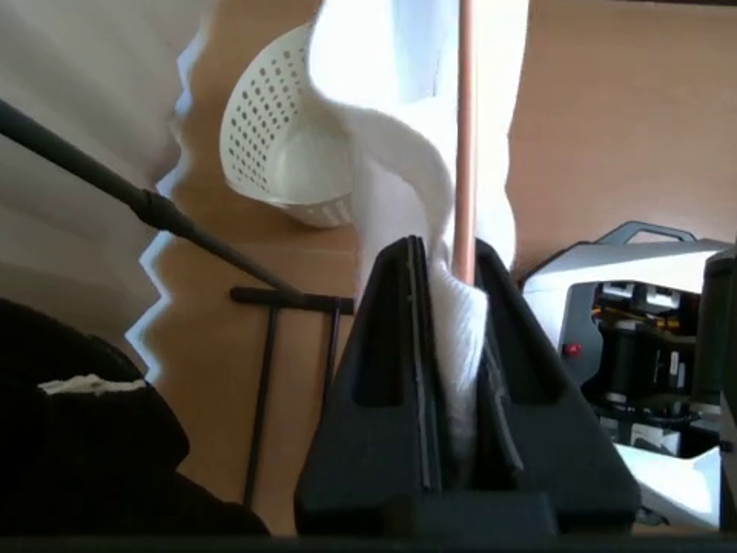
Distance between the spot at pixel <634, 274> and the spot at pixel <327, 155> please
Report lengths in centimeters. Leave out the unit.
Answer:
81.2
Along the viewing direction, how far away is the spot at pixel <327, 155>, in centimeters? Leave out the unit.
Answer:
134.8
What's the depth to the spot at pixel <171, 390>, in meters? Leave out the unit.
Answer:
1.300
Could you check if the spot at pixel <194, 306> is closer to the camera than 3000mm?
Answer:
yes
